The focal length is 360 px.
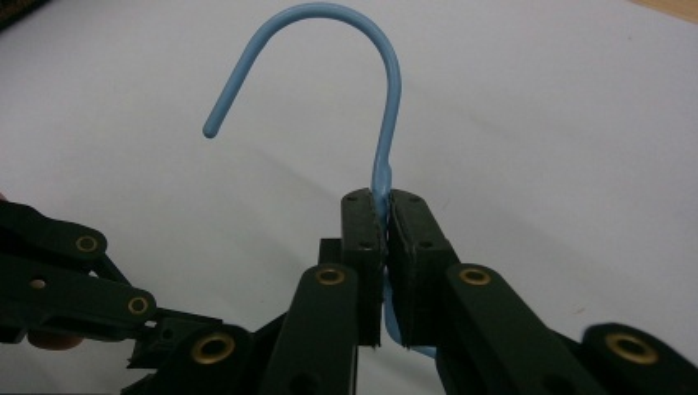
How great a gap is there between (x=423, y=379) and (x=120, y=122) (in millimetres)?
217

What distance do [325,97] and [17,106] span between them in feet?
0.63

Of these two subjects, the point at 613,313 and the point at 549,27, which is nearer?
the point at 613,313

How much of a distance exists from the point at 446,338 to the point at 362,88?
6.89 inches

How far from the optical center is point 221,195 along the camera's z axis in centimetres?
19.0

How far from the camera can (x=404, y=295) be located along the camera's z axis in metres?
0.08

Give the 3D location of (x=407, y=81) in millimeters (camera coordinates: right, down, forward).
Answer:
(36, -71, 219)

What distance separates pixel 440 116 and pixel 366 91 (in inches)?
1.84

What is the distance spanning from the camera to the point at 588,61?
0.726 feet

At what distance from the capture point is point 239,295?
16.7cm

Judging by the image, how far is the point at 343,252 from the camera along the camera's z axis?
75 millimetres

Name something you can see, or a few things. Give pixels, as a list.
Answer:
- hook [362,17]

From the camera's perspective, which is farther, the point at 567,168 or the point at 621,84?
the point at 621,84

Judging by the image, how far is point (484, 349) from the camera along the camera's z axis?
0.174 feet

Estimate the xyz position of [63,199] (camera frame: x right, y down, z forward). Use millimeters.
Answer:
(-154, 2, 192)

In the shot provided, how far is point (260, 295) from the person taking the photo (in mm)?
166

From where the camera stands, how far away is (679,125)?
0.20 metres
